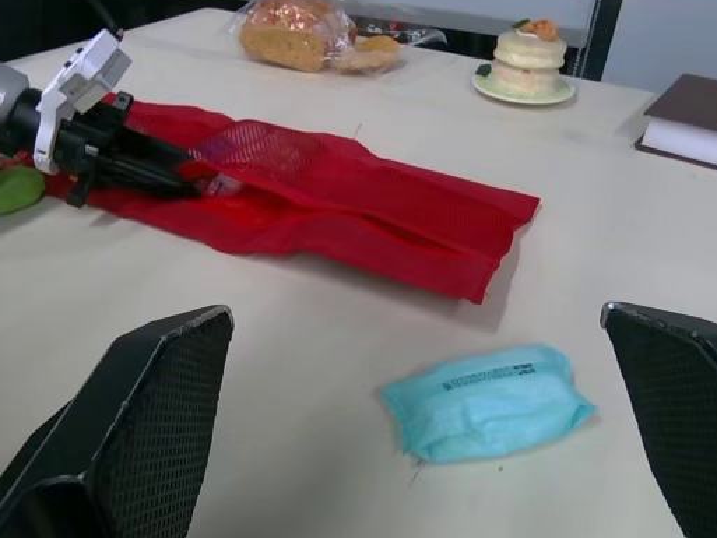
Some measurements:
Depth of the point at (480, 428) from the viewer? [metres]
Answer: Roughly 0.252 m
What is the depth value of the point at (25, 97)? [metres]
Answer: Roughly 0.397 m
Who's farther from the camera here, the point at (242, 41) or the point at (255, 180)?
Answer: The point at (242, 41)
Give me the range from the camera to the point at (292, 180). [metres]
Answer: Roughly 0.432 m
